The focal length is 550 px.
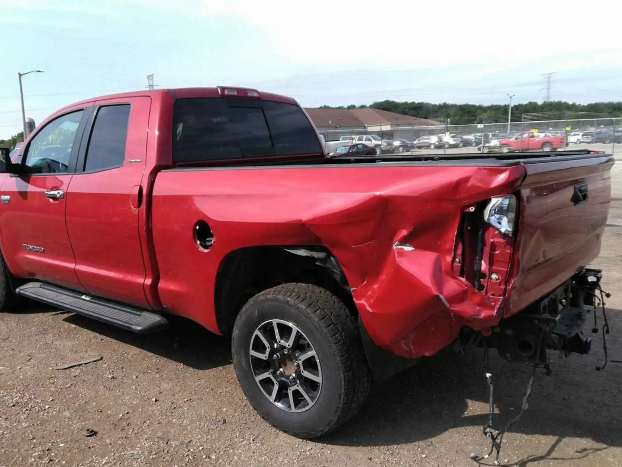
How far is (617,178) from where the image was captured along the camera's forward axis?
729 inches

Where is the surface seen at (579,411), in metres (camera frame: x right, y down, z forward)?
(1.66, 1.10, 3.42)

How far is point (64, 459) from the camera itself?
9.87 ft

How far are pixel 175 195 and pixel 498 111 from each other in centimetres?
7884

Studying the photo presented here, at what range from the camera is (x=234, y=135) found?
4.34 meters

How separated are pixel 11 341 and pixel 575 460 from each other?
4.48 meters

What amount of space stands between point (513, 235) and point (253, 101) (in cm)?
275

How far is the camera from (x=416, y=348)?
8.97 feet

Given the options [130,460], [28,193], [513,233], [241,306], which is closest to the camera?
[513,233]

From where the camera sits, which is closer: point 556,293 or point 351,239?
point 351,239

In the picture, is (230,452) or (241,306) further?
(241,306)

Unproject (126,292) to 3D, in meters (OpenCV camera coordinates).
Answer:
(-1.37, 0.44, 4.03)

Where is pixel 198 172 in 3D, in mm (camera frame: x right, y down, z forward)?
(-713, -385, 3473)

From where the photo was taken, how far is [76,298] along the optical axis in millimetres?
4576

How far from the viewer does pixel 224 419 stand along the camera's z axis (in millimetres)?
3417

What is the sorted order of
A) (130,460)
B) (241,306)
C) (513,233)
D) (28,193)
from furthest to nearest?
(28,193), (241,306), (130,460), (513,233)

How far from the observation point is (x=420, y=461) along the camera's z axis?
2952 millimetres

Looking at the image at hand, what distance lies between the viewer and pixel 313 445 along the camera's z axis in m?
3.13

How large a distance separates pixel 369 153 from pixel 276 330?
3604 mm

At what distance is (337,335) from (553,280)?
3.90ft

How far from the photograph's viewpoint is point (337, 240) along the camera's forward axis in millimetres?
2779

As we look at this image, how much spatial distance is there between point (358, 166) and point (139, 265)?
6.23ft
